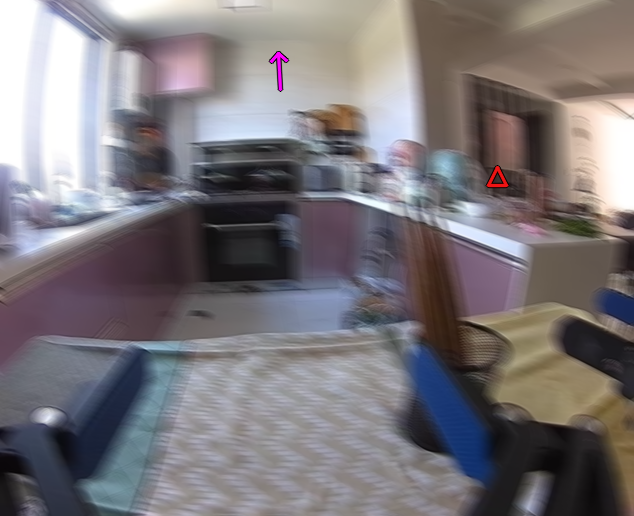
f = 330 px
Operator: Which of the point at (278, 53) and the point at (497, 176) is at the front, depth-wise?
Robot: The point at (278, 53)
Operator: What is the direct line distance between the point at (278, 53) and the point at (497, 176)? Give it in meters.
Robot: 2.77 m
